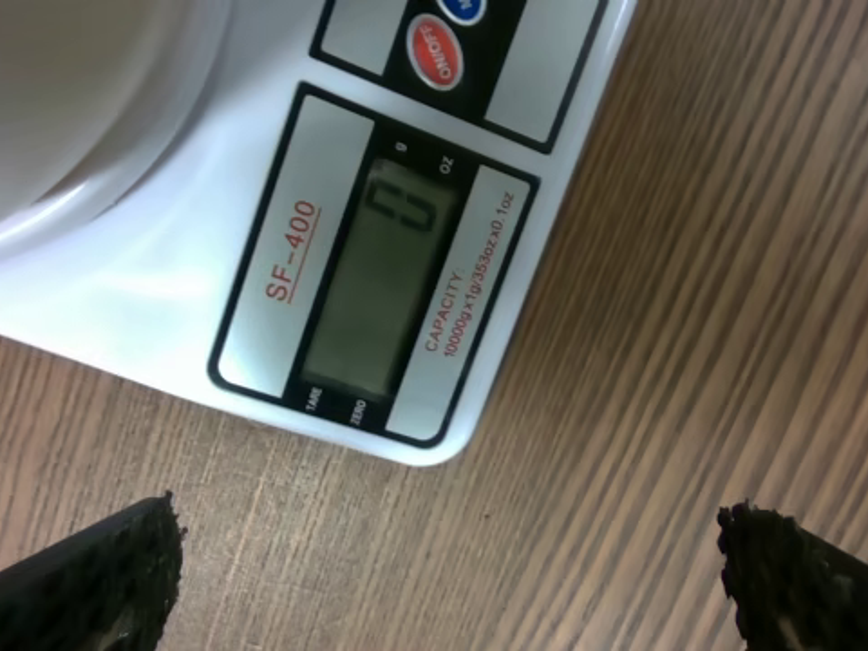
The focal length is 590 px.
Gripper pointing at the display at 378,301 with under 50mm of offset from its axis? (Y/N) Y
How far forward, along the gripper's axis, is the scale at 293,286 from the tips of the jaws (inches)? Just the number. 1.9
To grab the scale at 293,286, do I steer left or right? left
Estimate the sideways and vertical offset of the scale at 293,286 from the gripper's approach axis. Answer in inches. left: 1.5 / up: 0.9
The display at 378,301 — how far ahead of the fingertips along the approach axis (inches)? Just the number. 2.0
